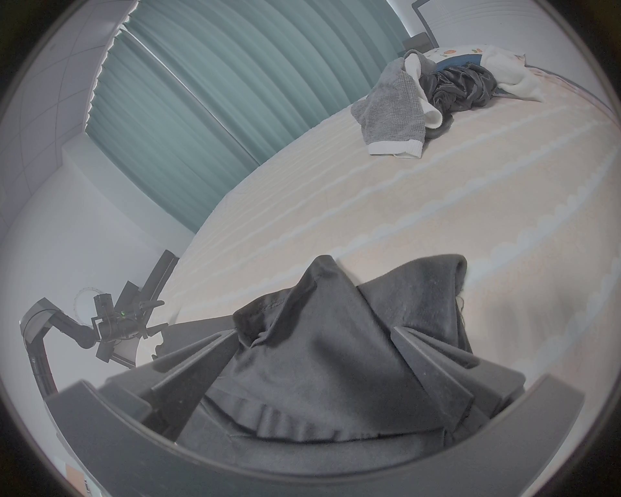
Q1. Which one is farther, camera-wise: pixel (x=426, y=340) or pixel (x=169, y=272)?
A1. Pixel (x=169, y=272)

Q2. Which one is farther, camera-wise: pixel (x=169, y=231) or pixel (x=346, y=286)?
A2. Pixel (x=169, y=231)

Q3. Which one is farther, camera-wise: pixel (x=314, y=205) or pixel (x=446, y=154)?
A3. Pixel (x=314, y=205)

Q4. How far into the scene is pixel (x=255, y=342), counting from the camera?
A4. Roughly 14.7 centimeters

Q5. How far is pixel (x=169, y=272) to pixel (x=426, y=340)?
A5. Roughly 261.4 centimeters

